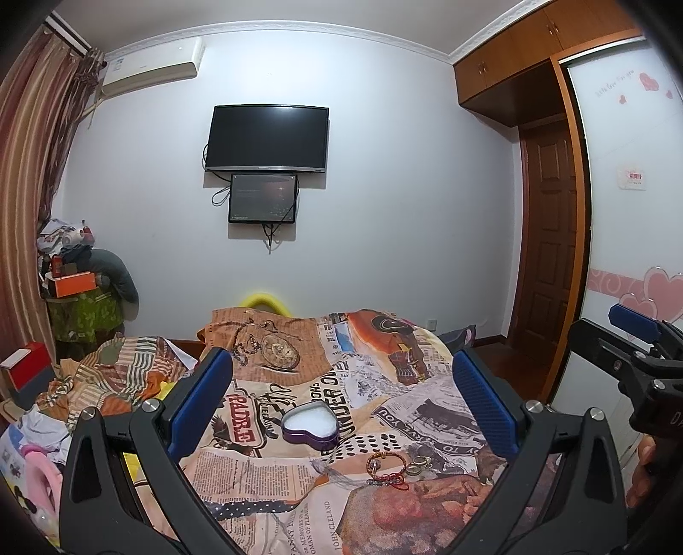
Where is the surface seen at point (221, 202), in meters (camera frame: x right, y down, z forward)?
(-0.726, -0.435, 1.419)

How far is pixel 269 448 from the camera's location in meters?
0.36

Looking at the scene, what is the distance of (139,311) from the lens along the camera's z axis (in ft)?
4.52

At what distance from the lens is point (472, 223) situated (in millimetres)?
1830

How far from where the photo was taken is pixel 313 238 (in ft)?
5.19

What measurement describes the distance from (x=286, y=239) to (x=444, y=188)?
45.81 inches

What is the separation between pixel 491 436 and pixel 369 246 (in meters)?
1.63

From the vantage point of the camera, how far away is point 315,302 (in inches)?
65.14

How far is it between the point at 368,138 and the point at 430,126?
52.7cm

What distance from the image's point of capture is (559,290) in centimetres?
145.0

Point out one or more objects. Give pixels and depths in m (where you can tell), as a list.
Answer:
- beaded bracelet [386, 462]
- tin [310, 427]: 0.390 m
- bedspread [265, 469]: 0.301 m

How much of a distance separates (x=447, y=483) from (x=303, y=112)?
5.674 ft

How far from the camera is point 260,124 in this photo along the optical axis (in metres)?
1.32

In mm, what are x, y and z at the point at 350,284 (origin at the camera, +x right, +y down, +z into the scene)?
(50, 64, 1686)

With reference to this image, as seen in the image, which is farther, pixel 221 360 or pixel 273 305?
pixel 273 305

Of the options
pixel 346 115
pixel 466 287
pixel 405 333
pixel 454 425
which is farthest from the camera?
pixel 466 287

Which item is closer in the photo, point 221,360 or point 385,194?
point 221,360

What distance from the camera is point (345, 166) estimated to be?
5.091 ft
